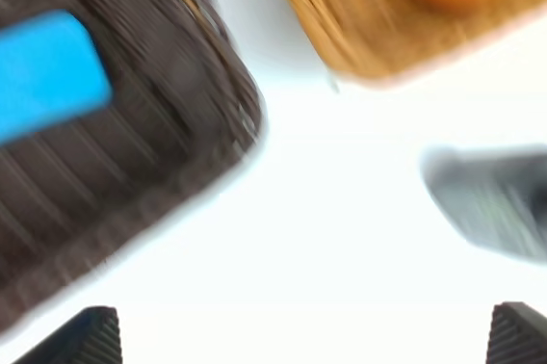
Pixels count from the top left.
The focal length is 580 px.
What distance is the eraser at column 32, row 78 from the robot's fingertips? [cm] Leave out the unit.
23.2
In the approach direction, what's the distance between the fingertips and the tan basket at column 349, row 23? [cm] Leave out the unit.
24.3
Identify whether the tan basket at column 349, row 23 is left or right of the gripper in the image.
right
